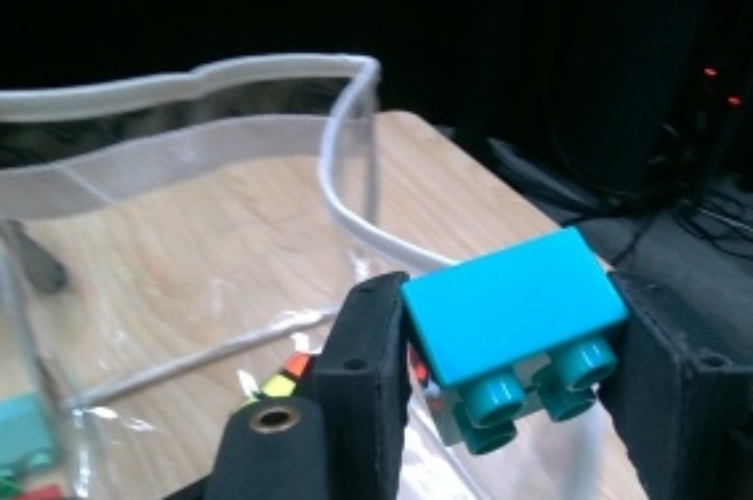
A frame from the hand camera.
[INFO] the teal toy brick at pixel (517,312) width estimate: 3.1cm.
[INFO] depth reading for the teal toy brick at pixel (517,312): 8.9cm.
